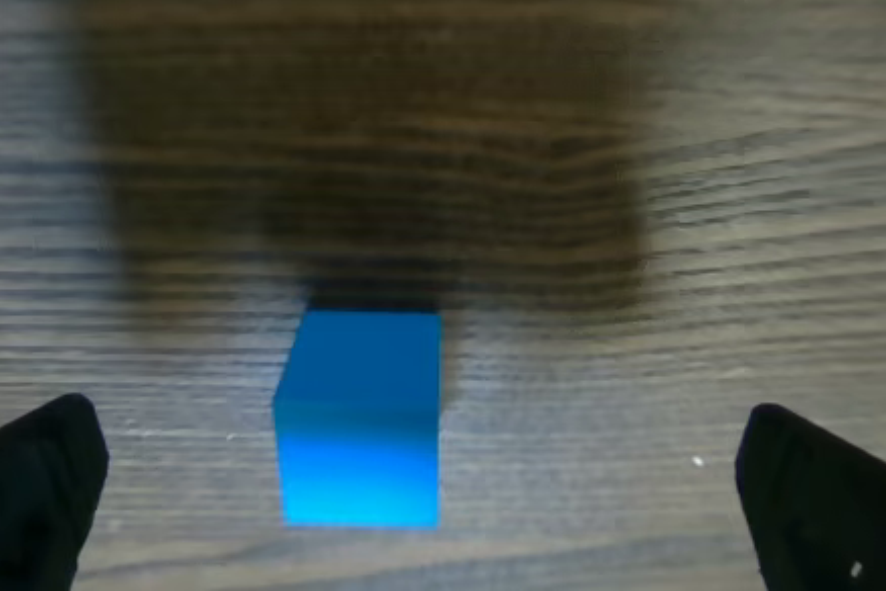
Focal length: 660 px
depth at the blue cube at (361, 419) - 10.0 centimeters
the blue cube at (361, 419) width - 2.5 centimeters
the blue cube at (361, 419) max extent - 3.6 centimeters
